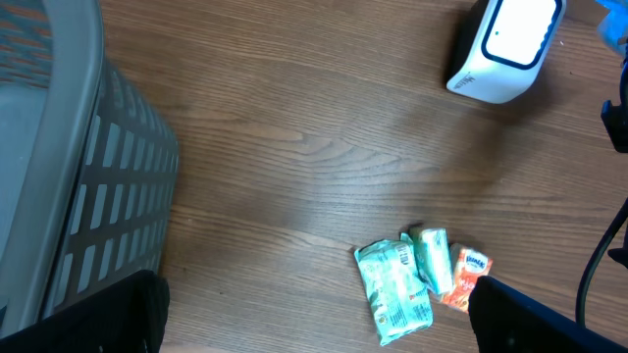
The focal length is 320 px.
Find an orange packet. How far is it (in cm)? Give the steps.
Location: (472, 263)
Endpoints: (451, 305), (473, 250)
Apparent size = √((473 - 451)² + (305 - 250)²) = 59 px
True size ≈ 7.3 cm
Distance from the camera = focal length · true size / apparent size = 320 · 7.3 / 59 = 39.6 cm
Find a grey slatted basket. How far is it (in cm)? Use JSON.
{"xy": [53, 117], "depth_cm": 12.1}
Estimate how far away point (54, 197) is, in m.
0.120
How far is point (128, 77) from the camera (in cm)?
38.8
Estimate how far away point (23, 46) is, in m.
0.294
